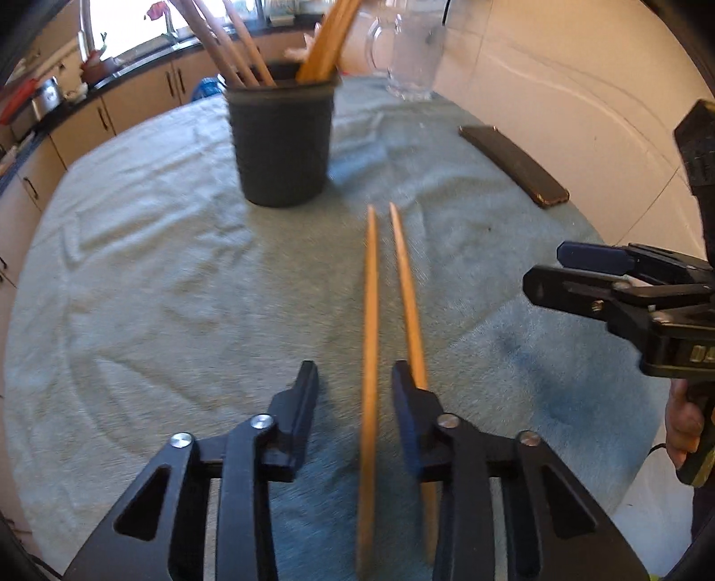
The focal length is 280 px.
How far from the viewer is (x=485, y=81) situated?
0.398 metres

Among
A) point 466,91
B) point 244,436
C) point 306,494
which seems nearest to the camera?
point 244,436

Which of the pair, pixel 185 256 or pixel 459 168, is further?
pixel 459 168

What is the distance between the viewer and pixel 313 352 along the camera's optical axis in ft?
0.482

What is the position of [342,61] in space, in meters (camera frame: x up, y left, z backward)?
(0.983, 0.055, -0.826)

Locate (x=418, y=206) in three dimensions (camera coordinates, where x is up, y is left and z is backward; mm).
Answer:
(76, -52, -215)

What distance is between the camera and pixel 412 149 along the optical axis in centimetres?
26.4

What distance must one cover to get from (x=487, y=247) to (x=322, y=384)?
162 millimetres

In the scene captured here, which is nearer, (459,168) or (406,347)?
(406,347)

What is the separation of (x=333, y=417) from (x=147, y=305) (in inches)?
5.61

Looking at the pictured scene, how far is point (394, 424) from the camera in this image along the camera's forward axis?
13.1cm

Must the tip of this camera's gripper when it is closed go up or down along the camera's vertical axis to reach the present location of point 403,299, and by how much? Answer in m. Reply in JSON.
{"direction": "up", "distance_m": 0.034}

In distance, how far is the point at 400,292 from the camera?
171mm

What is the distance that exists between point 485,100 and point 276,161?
54.3 centimetres

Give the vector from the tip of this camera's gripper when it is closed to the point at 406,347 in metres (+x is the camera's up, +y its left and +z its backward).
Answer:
(0.007, -0.029, -0.023)

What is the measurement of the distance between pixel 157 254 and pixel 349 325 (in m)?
0.156

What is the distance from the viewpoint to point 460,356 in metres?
0.153

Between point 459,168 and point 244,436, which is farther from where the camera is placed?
point 459,168

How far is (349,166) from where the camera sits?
23.4 centimetres

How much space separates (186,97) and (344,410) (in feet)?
4.653

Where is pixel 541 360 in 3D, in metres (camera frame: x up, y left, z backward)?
(-0.043, -0.128, -0.154)

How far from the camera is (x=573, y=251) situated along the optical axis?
5.65 inches

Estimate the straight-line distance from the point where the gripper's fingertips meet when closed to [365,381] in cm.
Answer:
1.2

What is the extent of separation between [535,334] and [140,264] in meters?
0.298

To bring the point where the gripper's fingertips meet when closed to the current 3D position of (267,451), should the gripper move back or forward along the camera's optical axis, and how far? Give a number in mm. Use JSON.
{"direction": "back", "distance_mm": 62}

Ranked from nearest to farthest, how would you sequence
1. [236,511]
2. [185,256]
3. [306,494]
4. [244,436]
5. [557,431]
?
1. [236,511]
2. [244,436]
3. [306,494]
4. [557,431]
5. [185,256]

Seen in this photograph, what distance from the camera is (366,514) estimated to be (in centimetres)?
10.5
